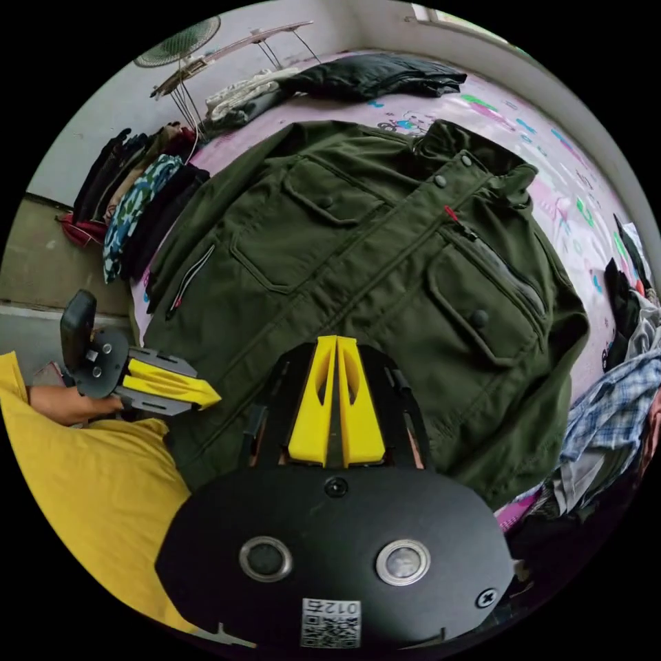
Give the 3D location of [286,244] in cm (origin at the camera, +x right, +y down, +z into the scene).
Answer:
(-5.8, -12.0, 22.8)

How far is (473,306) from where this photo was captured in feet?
0.548

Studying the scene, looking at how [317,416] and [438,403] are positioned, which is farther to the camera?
[438,403]

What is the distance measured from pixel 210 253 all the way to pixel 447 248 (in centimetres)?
32.2

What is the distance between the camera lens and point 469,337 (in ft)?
0.551

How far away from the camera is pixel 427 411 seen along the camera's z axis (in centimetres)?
17.4

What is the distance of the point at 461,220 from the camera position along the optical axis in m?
0.173

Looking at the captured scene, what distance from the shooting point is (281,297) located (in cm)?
21.3

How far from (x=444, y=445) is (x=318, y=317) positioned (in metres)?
0.193

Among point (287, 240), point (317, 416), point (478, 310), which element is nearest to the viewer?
point (317, 416)

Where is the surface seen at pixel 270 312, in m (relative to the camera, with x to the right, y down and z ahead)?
(-0.069, -0.028, 0.212)

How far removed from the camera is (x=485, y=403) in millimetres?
155

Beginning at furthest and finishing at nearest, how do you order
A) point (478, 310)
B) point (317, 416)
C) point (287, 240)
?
1. point (287, 240)
2. point (478, 310)
3. point (317, 416)

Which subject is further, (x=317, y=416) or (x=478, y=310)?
(x=478, y=310)

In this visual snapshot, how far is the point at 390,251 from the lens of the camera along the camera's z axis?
0.188m

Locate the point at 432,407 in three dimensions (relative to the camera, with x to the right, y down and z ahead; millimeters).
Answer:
(103, 73, 173)

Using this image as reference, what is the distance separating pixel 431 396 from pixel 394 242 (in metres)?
0.168

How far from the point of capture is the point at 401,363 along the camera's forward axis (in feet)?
0.604

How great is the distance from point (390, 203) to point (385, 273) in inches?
3.89

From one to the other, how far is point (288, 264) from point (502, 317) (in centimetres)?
25.4

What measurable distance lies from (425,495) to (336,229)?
0.820ft

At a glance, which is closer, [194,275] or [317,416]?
[317,416]

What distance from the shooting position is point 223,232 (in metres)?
0.236
